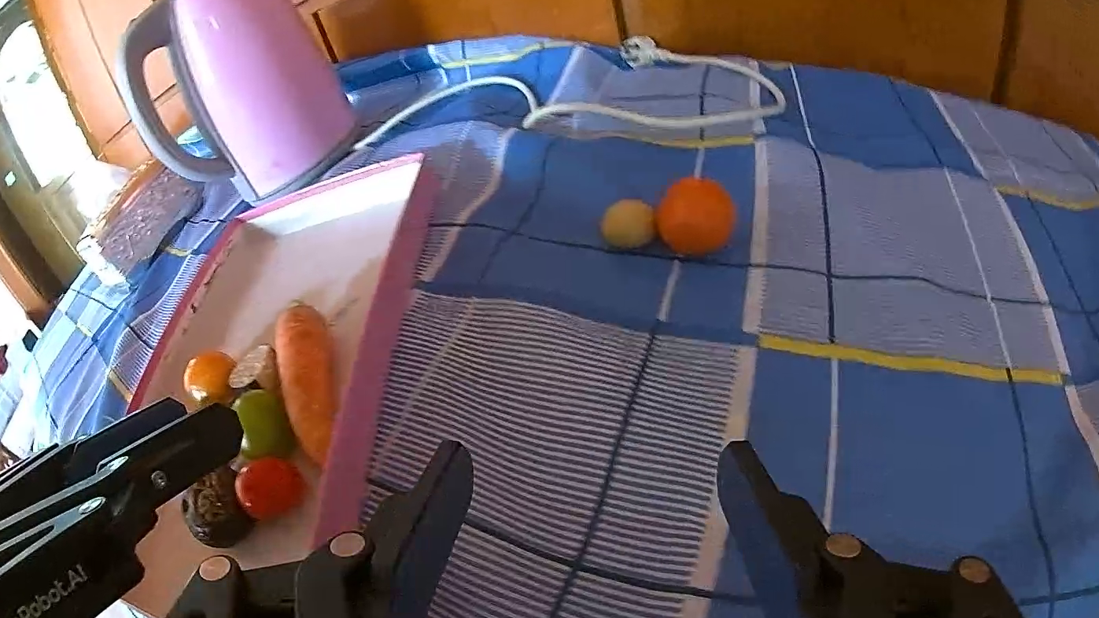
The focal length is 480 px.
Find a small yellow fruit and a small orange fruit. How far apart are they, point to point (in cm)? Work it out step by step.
Small yellow fruit: pixel (628, 226), depth ≈ 23.5 cm
Small orange fruit: pixel (698, 211), depth ≈ 21.7 cm
Difference across the image ≈ 3.2 cm
Depth difference = 23.5 - 21.7 = 1.8 cm
Distance = √(difference across the image² + depth difference²) = √(3.2² + 1.8²) = 3.7 cm
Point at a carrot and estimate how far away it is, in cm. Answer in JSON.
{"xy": [304, 350], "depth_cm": 19.4}
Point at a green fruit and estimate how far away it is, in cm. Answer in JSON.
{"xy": [270, 435], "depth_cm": 17.1}
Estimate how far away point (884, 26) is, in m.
0.317
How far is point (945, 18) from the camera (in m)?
0.284
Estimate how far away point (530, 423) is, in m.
0.187
